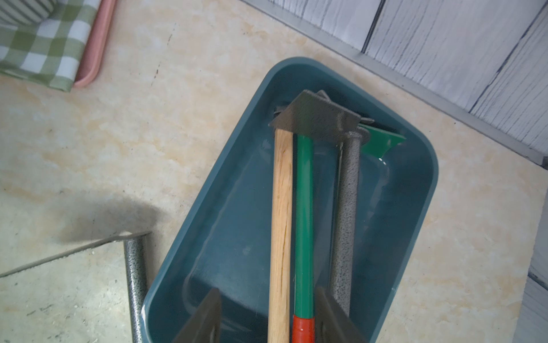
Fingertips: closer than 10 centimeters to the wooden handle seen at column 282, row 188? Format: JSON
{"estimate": false}

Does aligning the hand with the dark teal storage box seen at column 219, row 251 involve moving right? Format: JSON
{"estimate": false}

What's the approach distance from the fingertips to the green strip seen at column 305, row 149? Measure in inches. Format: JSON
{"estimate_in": 7.0}

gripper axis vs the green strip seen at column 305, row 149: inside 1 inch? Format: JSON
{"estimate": false}

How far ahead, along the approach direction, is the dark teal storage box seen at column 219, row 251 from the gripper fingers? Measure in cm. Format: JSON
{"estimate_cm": 13.4}

